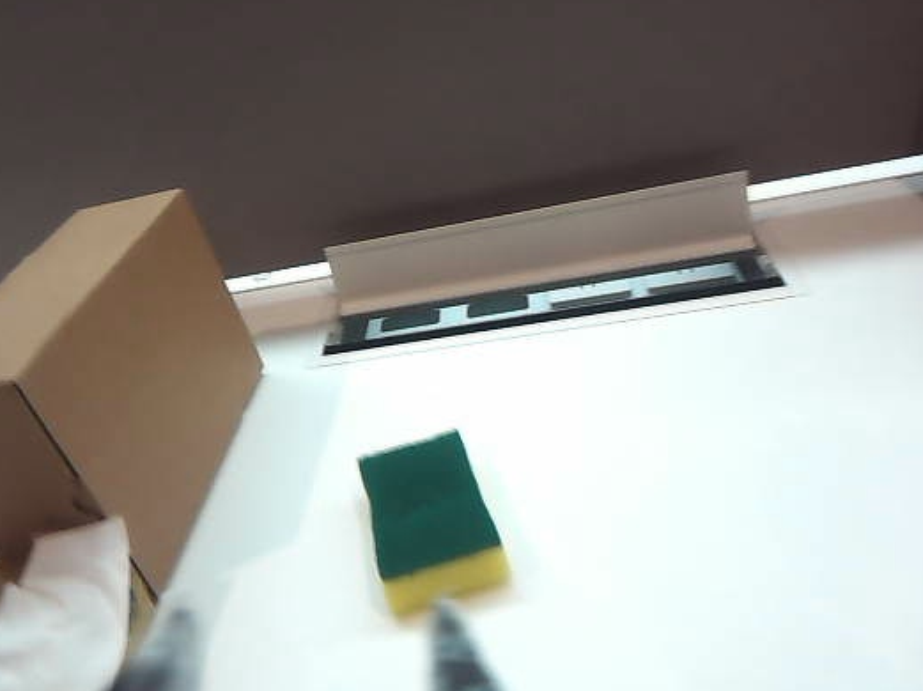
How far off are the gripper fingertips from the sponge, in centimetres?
37.7

